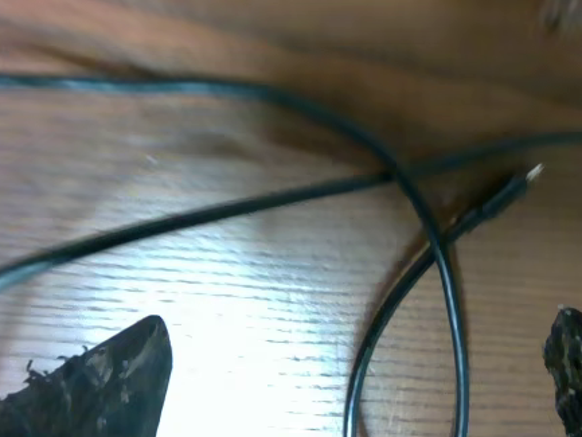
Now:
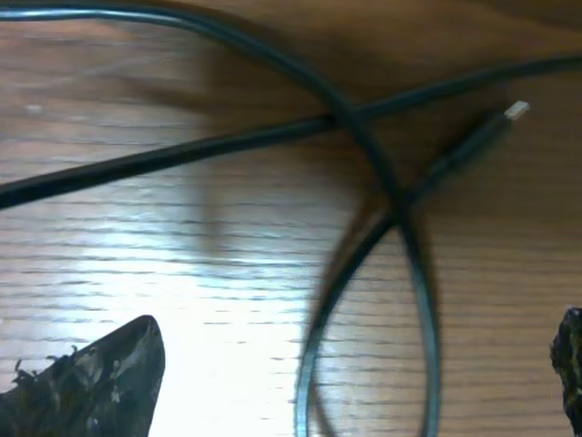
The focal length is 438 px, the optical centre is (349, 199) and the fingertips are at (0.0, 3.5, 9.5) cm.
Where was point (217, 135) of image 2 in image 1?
[290, 186]
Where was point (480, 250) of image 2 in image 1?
[504, 287]
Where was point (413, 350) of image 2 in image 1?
[444, 373]
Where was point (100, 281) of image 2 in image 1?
[186, 301]
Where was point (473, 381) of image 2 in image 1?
[497, 403]
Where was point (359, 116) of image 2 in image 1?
[408, 171]
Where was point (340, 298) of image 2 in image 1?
[383, 324]
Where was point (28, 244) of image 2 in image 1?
[134, 267]
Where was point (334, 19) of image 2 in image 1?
[389, 96]
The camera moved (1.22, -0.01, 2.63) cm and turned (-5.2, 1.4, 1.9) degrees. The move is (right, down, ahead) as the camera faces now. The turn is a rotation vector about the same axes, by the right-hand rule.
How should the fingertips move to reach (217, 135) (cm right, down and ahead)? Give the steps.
Same point in image 1: (290, 186)
Lens distortion: small
With the camera's turn undone = (290, 186) rotated by (5.2, -1.4, -1.9) degrees = (278, 148)
Parallax in x = 278 - 217 = 61 px
Pixels from centre = 278 - 349 = -71 px
Depth = (focal length * move right - pixels from centre * move ahead) / parallax = (438 * 1.22 - (-71) * 2.63) / 61 = (534.36 - (-186.73)) / 61 = 721.09 / 61 = 11.8 cm
Right of the camera = (x - centre x) * depth / focal length = (217 - 349) * 11.8 / 438 = -3.6 cm
Down from the camera = (y - centre y) * depth / focal length = (135 - 199) * 11.8 / 438 = -1.7 cm
Offset = (right, down, depth) - fingertips = (-3.6, -1.7, 11.8) - (0.0, 3.5, 9.5) = (-3.6, -5.2, 2.3) cm
Would the fingertips close on that exact spot? no
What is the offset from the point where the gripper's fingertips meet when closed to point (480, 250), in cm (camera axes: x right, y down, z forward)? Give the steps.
Same point in image 1: (504, 287)
Lens distortion: small, but the parallax is too slight for a reliable depth
Depth by eye: about 13.1 cm
Right of the camera = (x - centre x) * depth / focal length = (480 - 349) * 13.1 / 438 = 3.9 cm
Down from the camera = (y - centre y) * depth / focal length = (250 - 199) * 13.1 / 438 = 1.5 cm
Offset = (right, down, depth) - fingertips = (3.9, 1.5, 13.1) - (0.0, 3.5, 9.5) = (3.9, -2.0, 3.6) cm
Would the fingertips close on that exact spot? no
